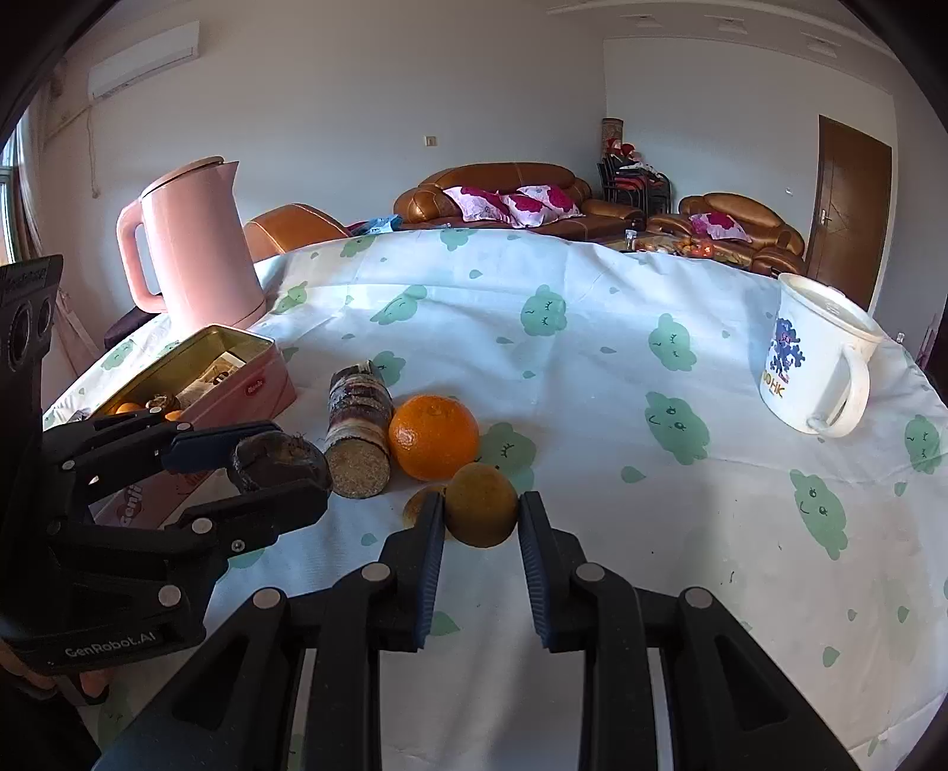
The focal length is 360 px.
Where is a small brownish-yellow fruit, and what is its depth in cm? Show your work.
Position in the image: (481, 504)
Endpoints: (479, 548), (482, 463)
Span in the image = √((482 − 479)² + (548 − 463)²) = 85 px
Physical span ≈ 2.8 cm
Distance from the camera = focal length × physical span / span in the image = 360 × 2.8 / 85 = 11.9 cm
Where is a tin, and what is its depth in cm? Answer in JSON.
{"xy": [261, 379], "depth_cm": 22.0}
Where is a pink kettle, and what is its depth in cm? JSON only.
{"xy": [190, 243], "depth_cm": 28.3}
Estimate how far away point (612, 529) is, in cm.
15.6
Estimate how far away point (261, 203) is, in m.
1.798
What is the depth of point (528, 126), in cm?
270.3
